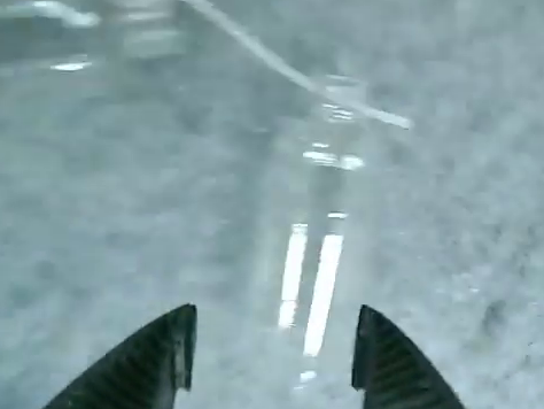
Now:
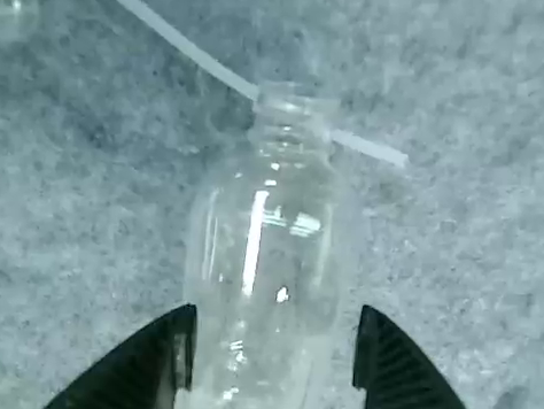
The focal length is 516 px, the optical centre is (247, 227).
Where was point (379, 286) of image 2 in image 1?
[393, 227]
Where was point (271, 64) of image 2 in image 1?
[316, 69]
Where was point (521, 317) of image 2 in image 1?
[495, 243]
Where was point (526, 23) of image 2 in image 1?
[479, 35]
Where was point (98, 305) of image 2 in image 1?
[187, 256]
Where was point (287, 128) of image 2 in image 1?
[328, 112]
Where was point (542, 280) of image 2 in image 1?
[507, 214]
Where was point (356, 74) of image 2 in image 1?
[373, 72]
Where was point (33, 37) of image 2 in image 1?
[155, 56]
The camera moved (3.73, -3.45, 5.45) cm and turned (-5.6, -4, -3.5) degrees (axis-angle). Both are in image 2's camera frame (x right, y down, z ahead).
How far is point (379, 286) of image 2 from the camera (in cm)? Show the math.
In image 1: (393, 227)
Lens distortion: small
Corrected for the turn = (393, 227) rotated by (5.6, 4, 3.5) degrees = (435, 186)
Shift in y = 186 - 286 = -100 px
Pixels from centre = 186 - 227 = -41 px
Depth = (focal length * move down - pixels from centre * move ahead) / shift = (516 * (-3.45) - (-41) * 5.45) / (-100) = (-1780.2 - (-223.45)) / (-100) = -1556.75 / (-100) = 15.6 cm
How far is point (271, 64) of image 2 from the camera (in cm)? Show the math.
In image 1: (316, 69)
Lens distortion: small
Corrected for the turn = (316, 69) rotated by (5.6, 4, 3.5) degrees = (368, 15)
Shift in x = 368 - 271 = 97 px
Pixels from centre = 368 - 247 = 121 px
Depth = (focal length * move right - pixels from centre * move ahead) / shift = (516 * 3.73 - 121 * 5.45) / 97 = (1924.68 - 659.45) / 97 = 1265.23 / 97 = 13.0 cm
